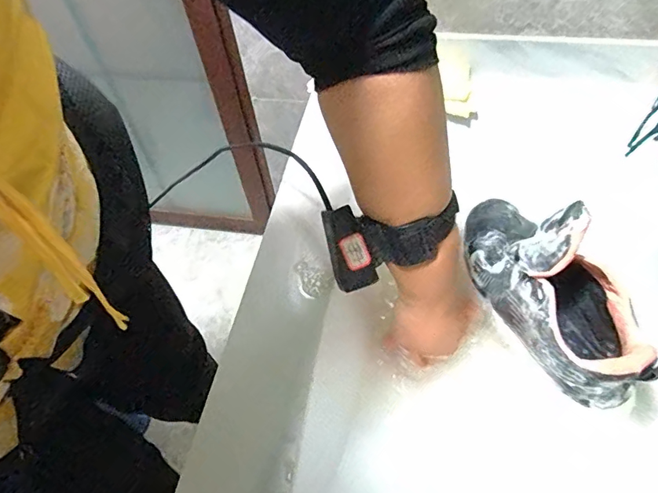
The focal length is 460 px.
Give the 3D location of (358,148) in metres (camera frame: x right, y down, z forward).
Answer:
(0.021, -0.071, 0.334)

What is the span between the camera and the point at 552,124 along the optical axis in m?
0.589

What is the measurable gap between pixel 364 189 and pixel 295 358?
0.145 metres

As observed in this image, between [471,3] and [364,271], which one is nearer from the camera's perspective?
[364,271]

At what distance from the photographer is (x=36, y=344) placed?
306 mm

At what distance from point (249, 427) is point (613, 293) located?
13.56 inches

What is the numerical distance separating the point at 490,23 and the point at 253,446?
20.22 inches

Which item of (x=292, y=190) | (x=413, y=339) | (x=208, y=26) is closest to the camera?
(x=413, y=339)

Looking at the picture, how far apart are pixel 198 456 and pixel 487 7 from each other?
54.1 cm

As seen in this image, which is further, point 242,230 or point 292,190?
point 242,230

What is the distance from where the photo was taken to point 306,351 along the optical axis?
0.371 m

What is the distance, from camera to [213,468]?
33.4 cm

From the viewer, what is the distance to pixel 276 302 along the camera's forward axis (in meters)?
0.401

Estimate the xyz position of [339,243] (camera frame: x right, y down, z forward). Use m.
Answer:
(0.009, -0.003, 0.370)

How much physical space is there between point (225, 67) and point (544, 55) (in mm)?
687

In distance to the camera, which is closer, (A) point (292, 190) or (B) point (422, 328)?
(B) point (422, 328)

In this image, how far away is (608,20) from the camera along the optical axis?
0.502 metres

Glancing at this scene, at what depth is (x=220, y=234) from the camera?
1.507 m

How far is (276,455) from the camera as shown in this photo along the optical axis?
0.326 metres

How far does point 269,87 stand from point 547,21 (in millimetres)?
365

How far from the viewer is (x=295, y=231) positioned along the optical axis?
43.7cm

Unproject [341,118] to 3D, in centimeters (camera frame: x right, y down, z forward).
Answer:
(0.9, -9.1, 33.0)

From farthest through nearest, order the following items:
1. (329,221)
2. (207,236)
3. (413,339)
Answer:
(207,236) > (413,339) > (329,221)
